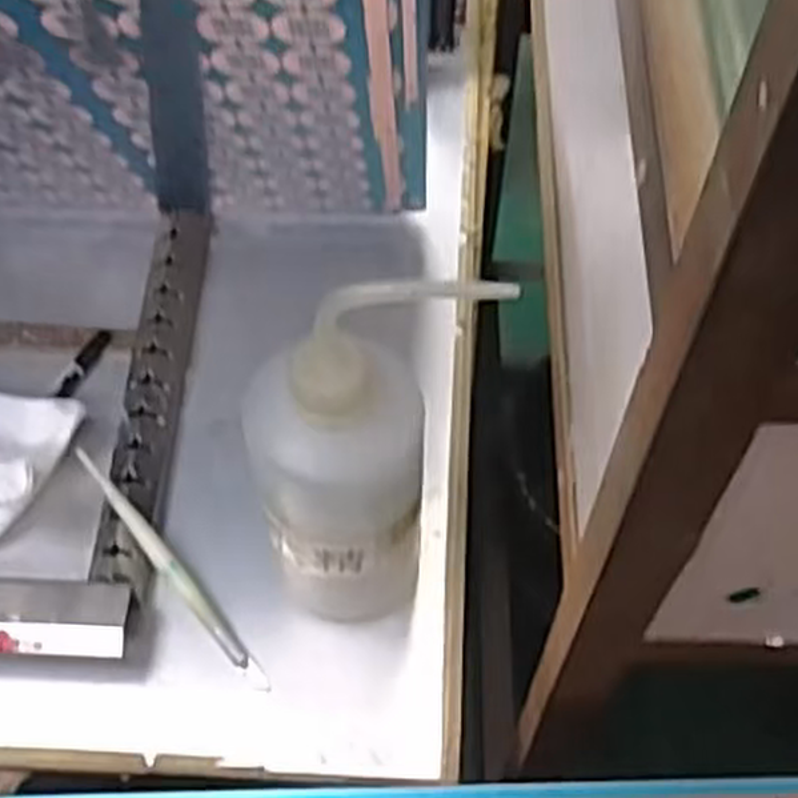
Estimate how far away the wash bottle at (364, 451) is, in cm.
45.5
